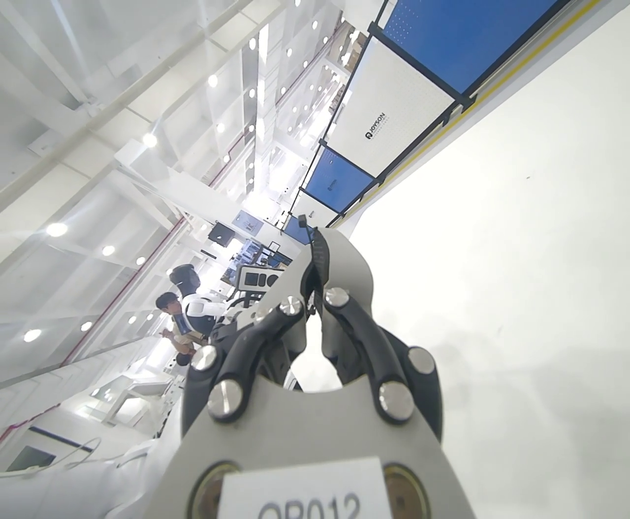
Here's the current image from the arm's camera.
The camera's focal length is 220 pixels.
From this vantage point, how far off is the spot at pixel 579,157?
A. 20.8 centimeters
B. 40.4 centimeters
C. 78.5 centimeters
A. 20.8 centimeters
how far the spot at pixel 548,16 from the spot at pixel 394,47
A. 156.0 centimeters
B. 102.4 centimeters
B. 102.4 centimeters
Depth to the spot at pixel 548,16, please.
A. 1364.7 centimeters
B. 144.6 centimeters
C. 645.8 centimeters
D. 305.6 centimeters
B. 144.6 centimeters
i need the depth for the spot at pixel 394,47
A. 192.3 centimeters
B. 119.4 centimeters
A. 192.3 centimeters
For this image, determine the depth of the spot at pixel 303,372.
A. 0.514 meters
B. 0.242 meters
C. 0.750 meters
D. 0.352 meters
A. 0.514 meters
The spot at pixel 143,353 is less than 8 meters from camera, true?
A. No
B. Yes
B. Yes
